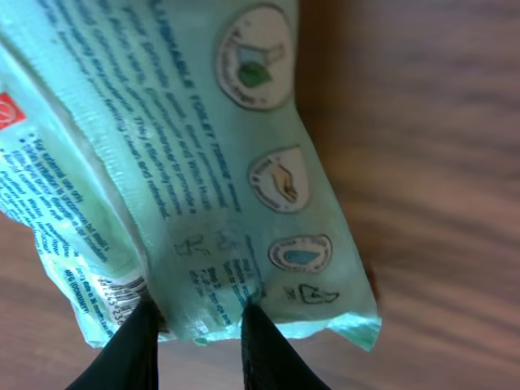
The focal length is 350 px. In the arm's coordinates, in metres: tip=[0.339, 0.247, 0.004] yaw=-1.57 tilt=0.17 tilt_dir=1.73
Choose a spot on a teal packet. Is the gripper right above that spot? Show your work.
Teal packet: pixel (106, 104)
Spot straight below the gripper: (209, 322)
Offset right in the picture ≈ -0.021 m
Offset up in the picture ≈ 0.058 m
Picture right, in the arm's axes = (cos(yaw), sin(yaw)) = (cos(-1.57), sin(-1.57)) = (0.001, -1.000)
Picture up, in the arm's axes = (-sin(yaw), cos(yaw)) = (1.000, 0.001)
Move = offset right × picture right + offset up × picture up = -0.021 × (0.001, -1.000) + 0.058 × (1.000, 0.001) = (0.058, 0.021) m
Target = tip + move = (0.339, 0.247) + (0.058, 0.021) = (0.397, 0.268) m
Length of the move = √(0.058² + 0.021²) = 0.062 m
Lined up (within 0.02 m)? 0.062 ≥ 0.02, so no
